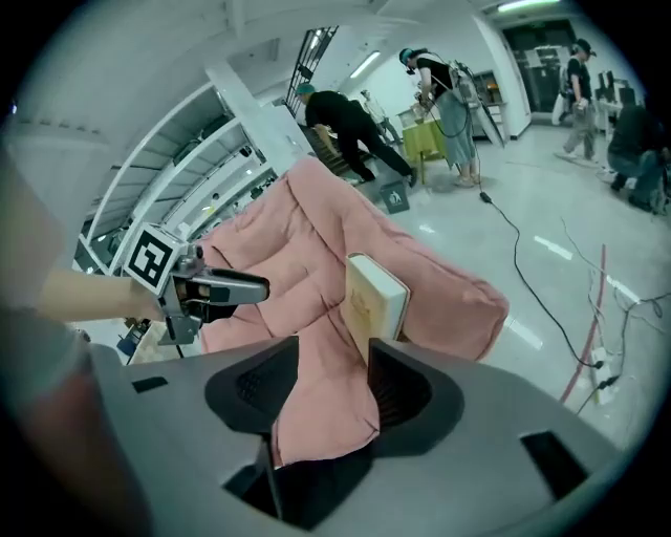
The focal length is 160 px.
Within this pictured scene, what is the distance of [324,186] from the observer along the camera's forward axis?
17.85 inches

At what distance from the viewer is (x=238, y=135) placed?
102.5 cm

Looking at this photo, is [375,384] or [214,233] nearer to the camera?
[375,384]

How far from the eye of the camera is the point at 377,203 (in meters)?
1.73

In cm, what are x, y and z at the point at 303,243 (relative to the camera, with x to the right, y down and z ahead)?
(-10.6, -7.2, 53.7)

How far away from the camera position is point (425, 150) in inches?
51.77

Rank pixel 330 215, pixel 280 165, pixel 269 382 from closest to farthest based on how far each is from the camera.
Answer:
pixel 269 382, pixel 330 215, pixel 280 165

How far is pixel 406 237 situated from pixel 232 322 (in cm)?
58.9

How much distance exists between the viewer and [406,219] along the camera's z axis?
1.40m

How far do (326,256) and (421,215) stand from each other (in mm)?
1240

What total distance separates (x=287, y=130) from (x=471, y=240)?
136.50 inches

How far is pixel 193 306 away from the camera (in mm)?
155

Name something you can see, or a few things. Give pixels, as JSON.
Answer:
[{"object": "book", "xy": [374, 299]}]

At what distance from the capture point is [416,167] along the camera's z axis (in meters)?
1.68

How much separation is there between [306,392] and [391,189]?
162.4 cm

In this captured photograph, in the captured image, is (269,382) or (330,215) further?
(330,215)

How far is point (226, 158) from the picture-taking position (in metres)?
1.29

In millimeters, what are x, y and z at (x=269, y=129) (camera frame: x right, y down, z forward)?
(-600, -1263, 1149)
